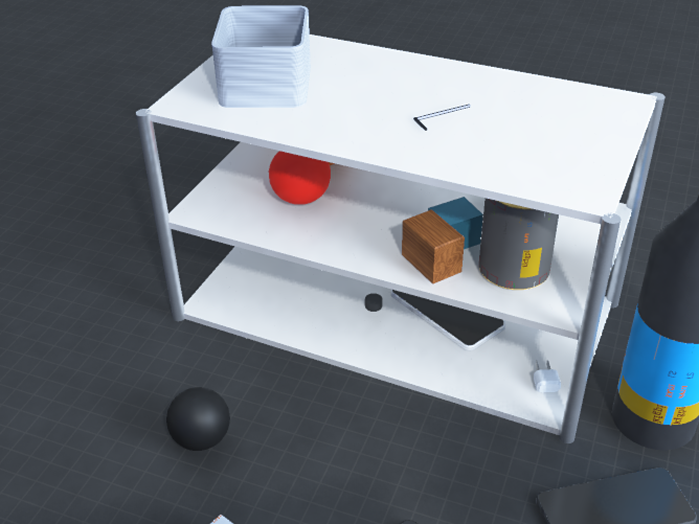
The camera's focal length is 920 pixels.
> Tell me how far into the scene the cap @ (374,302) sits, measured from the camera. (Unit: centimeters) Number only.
113.3
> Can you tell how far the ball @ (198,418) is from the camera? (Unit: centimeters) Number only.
94.1
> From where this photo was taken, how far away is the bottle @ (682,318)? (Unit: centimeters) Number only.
86.4
